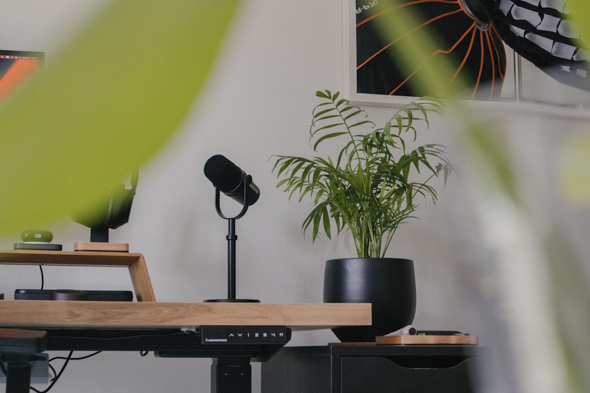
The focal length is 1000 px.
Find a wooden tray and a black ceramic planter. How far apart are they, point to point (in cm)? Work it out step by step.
Wooden tray: at (427, 340), depth: about 220.7 cm
Black ceramic planter: at (374, 291), depth: about 231.1 cm
Gap in the image plane: about 14.5 cm
Depth gap = 231.1 - 220.7 = 10.4 cm
Straight-line distance = sqrt(gap in the image plane^2 + depth gap^2) = sqrt(14.5^2 + 10.4^2) = 17.8 cm
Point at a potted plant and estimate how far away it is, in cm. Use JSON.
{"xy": [366, 201], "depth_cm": 241.5}
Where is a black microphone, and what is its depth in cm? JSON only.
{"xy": [231, 180], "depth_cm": 230.5}
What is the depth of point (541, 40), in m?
0.968
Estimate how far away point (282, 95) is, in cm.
292.6
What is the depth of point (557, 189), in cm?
94.2
